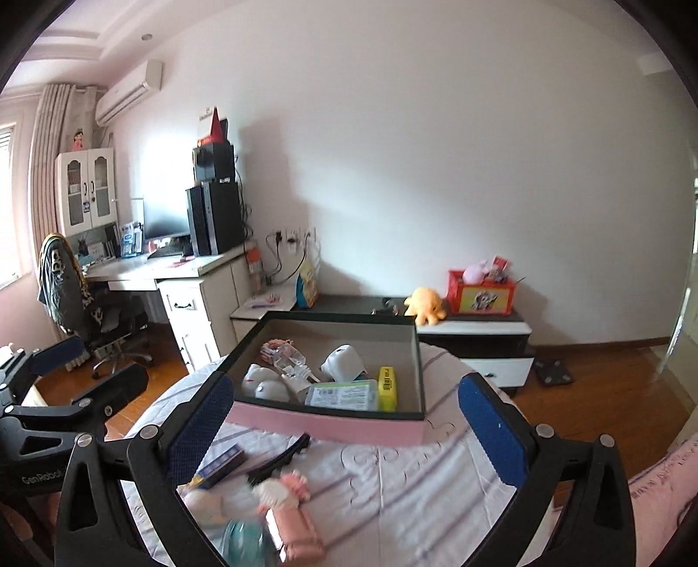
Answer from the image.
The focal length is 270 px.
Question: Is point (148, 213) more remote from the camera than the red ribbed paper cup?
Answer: no red ribbed paper cup in this image

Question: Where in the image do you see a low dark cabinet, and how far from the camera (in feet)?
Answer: (476, 336), 3.7 feet

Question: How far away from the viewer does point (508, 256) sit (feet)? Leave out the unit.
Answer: 4.3

